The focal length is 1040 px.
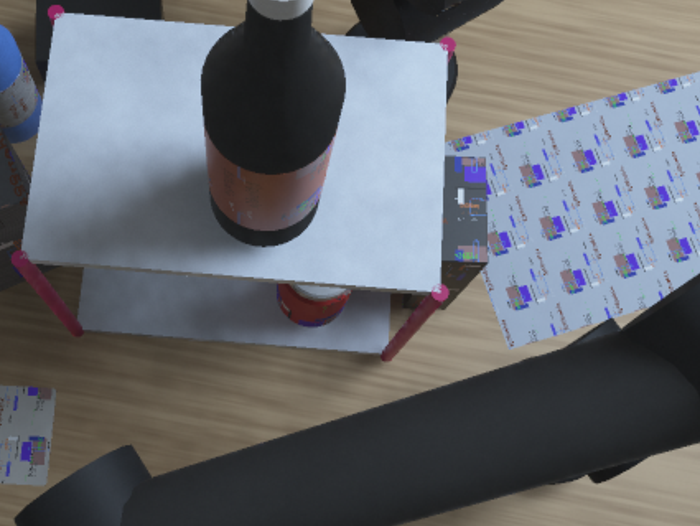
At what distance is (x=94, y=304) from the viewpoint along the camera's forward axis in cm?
94.2

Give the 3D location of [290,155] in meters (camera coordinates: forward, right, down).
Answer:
(0.540, -0.031, -0.056)

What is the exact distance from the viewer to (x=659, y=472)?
97.0 cm

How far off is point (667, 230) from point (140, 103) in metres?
0.551

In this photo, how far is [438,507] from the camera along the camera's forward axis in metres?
0.570

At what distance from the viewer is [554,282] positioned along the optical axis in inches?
39.52

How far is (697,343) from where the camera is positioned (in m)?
0.515

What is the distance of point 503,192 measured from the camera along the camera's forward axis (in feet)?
3.351

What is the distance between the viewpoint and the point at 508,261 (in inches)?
39.54

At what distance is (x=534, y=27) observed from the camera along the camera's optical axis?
107.0cm

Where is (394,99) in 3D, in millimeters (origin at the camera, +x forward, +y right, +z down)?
(746, 31, -117)

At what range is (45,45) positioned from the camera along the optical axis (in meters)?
0.946

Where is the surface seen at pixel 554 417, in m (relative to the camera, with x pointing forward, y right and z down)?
(0.541, 0.103, 0.078)
